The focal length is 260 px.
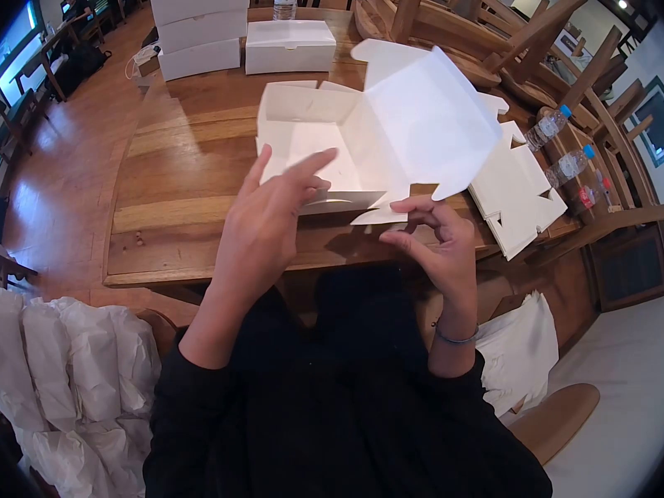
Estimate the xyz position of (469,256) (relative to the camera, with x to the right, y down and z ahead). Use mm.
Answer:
(145, 9, 242)

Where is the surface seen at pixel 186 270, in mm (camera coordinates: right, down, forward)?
(-174, 27, 270)

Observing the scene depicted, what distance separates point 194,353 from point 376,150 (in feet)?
1.100

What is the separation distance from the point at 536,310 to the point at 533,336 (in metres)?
0.078

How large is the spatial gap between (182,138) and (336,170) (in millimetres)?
244

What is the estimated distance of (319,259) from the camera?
0.301 meters

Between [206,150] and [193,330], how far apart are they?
0.246 meters

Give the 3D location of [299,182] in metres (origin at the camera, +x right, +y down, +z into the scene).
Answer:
(-0.024, -0.048, 0.182)

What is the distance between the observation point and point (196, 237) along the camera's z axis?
28.3 cm

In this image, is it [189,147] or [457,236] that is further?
[189,147]

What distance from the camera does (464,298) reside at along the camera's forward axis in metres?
0.261

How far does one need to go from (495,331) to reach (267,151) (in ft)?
1.996

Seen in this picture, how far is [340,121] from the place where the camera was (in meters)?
0.371

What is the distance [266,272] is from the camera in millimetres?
207

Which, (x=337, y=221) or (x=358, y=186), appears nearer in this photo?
(x=337, y=221)

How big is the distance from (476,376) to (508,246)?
290 millimetres

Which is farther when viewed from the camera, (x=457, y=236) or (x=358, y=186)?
(x=358, y=186)

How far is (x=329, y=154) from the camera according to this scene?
0.655 ft

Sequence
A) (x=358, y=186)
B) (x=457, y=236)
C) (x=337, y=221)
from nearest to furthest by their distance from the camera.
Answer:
1. (x=457, y=236)
2. (x=337, y=221)
3. (x=358, y=186)

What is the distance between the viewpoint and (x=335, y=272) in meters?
0.587

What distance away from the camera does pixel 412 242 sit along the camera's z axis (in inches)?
10.21

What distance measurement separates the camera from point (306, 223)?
0.976 feet

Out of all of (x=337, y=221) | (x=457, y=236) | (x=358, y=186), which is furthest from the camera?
(x=358, y=186)
